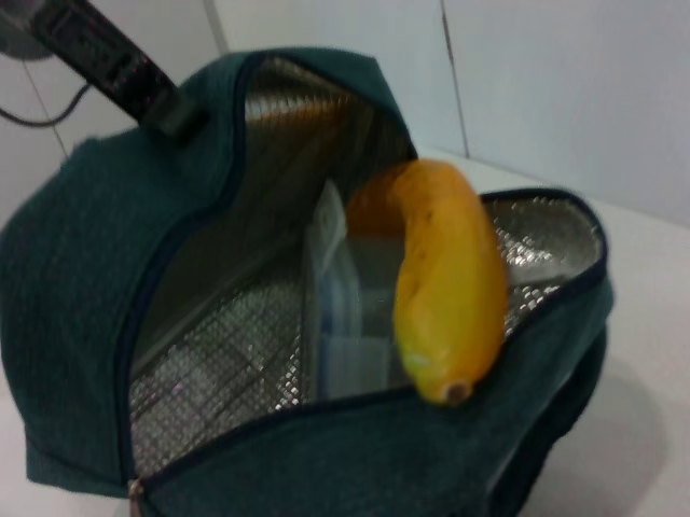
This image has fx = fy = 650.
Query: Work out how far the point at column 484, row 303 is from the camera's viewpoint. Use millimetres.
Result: 235 millimetres.
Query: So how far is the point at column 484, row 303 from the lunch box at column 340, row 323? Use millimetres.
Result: 76 millimetres.
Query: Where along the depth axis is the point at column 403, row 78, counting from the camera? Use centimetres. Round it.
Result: 73 centimetres.
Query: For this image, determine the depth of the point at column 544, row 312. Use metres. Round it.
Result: 0.24 metres.
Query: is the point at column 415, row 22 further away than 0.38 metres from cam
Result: Yes.
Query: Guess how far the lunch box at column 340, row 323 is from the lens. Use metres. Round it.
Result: 0.29 metres.
